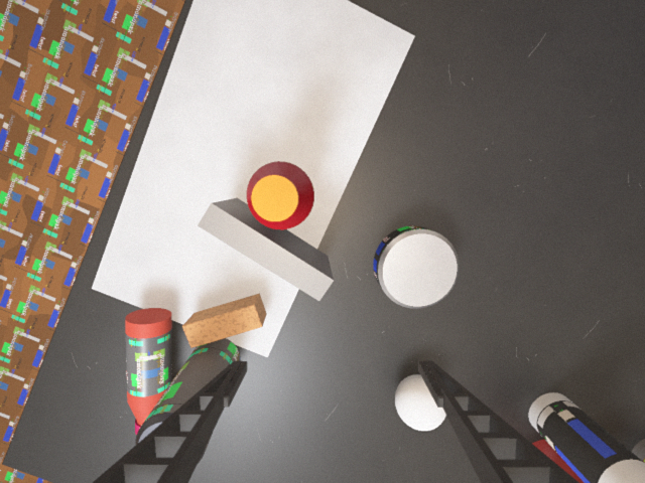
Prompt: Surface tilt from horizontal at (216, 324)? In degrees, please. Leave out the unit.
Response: 0

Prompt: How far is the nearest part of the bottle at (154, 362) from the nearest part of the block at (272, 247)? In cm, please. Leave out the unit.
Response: 12.1

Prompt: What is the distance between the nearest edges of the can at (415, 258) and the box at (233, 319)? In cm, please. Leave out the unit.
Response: 12.9

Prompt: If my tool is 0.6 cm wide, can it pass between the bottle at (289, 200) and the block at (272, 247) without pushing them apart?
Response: yes

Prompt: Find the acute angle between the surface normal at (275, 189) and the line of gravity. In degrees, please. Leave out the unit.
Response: 0

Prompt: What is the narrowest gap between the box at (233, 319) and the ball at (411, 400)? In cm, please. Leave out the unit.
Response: 17.0

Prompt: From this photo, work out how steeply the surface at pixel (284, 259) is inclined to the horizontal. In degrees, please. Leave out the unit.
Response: 0

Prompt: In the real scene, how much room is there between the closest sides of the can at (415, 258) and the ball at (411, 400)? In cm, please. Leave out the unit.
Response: 8.4

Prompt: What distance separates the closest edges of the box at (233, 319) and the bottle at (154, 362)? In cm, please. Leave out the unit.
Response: 1.7

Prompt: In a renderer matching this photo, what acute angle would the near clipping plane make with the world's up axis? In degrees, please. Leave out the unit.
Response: 80

